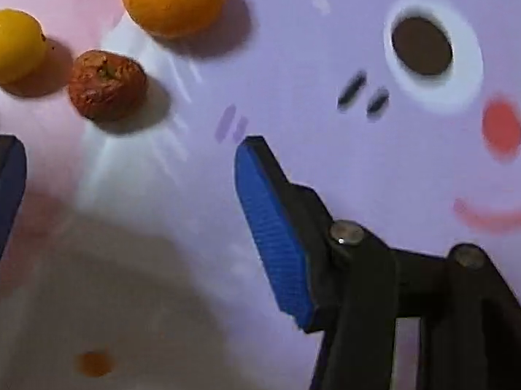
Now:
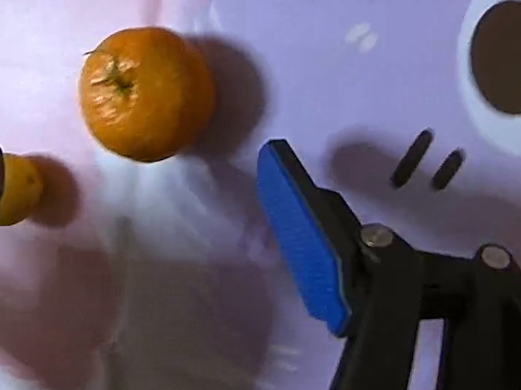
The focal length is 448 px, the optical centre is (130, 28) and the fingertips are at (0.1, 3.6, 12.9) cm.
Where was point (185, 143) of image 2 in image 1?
[201, 22]
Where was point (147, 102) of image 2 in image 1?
out of view
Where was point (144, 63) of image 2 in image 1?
out of view
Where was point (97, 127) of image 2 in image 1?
out of view
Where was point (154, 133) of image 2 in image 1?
out of view
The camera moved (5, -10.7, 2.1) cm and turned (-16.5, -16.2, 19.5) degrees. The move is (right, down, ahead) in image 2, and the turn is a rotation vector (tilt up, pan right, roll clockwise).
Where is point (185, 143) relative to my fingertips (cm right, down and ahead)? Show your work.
In image 1: (201, 22)
Lens distortion: small
Without the rotation = (201, 22) rotated by (16.5, 16.2, -19.5) degrees = (316, -168)
Shift in y = -168 − 143 = -311 px
Pixels from centre = -168 − 28 = -196 px
Depth = (focal length × move down − pixels from centre × move ahead) ÷ shift = (448 × (-10.7) − (-196) × 2.1) ÷ (-311) = (-4793.6 − (-411.6)) ÷ (-311) = -4382 ÷ (-311) = 14.1 cm
Right of the camera = (x − centre x) × depth ÷ focal length = (185 − 130) × 14.1 ÷ 448 = 1.7 cm
Down from the camera = (y − centre y) × depth ÷ focal length = (143 − 28) × 14.1 ÷ 448 = 3.6 cm
Offset = (right, down, depth) − fingertips = (1.7, 3.6, 14.1) − (0.1, 3.6, 12.9) = (1.6, 0.0, 1.2) cm
Between the fingers? maybe
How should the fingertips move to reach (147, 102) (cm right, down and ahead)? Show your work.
In image 1: out of view, so can't triangulate
Depth ≈ 13.0 cm
Right of the camera = (x − centre x) × depth ÷ focal length = (147 − 130) × 13.0 ÷ 448 = 0.5 cm
Down from the camera = (y − centre y) × depth ÷ focal length = (102 − 28) × 13.0 ÷ 448 = 2.1 cm
Offset = (right, down, depth) − fingertips = (0.5, 2.1, 13.0) − (0.1, 3.6, 12.9) = (0.4, -1.5, 0.1) cm
Between the fingers? maybe
